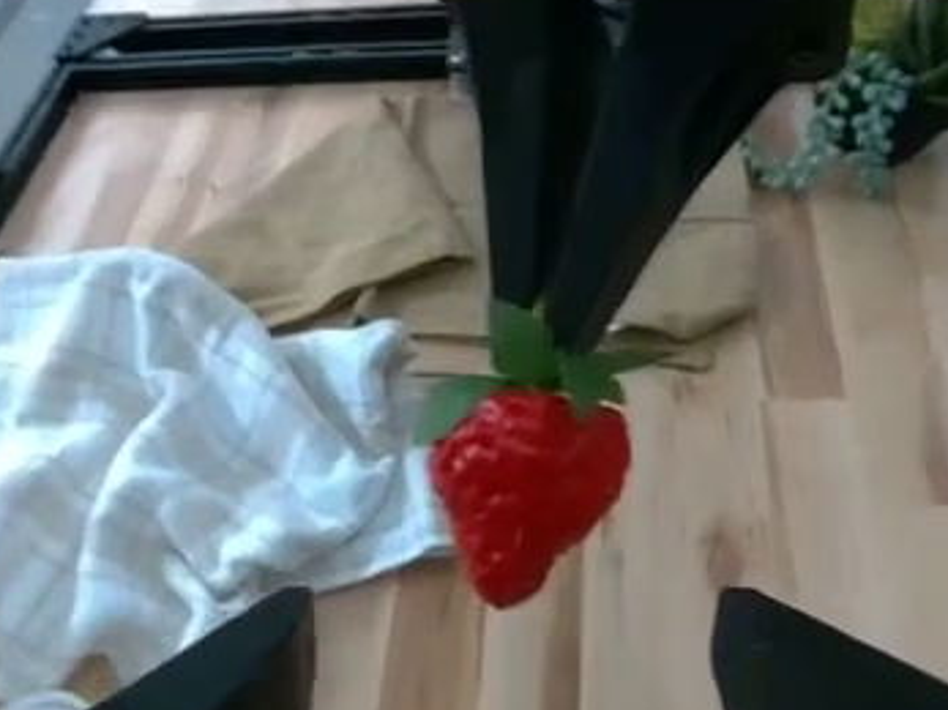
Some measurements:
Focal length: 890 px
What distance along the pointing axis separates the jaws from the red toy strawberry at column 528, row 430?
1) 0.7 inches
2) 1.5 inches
2
